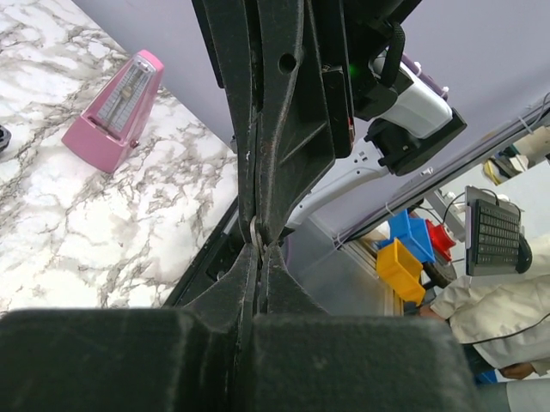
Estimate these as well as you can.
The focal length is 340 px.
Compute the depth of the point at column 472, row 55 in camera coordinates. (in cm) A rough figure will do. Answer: approx. 66 cm
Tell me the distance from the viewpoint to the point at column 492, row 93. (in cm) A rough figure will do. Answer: approx. 69 cm
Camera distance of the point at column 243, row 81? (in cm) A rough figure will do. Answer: approx. 16 cm
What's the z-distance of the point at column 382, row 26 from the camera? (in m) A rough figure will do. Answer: approx. 0.24 m
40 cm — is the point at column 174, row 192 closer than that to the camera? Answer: no
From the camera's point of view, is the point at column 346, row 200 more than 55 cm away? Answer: yes
